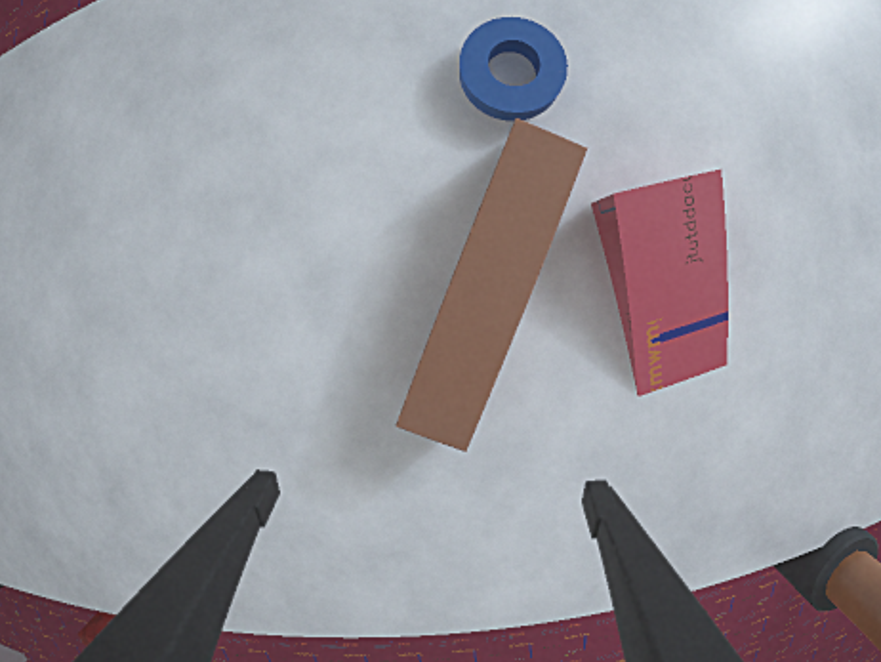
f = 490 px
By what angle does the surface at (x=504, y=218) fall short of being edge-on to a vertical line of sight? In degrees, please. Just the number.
90

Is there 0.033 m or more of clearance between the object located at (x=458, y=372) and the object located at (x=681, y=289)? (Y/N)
N

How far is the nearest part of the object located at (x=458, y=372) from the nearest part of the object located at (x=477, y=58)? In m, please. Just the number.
0.014

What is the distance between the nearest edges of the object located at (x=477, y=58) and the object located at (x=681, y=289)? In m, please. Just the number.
0.065

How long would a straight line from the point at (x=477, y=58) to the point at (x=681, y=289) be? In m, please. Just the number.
0.188

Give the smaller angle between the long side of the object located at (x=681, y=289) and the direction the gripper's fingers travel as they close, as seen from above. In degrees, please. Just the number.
73

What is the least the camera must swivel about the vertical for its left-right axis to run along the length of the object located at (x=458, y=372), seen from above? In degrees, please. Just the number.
69

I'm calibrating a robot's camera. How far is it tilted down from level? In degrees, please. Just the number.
82

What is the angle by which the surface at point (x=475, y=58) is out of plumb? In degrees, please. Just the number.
90

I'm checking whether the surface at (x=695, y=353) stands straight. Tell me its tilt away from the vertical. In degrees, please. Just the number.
71

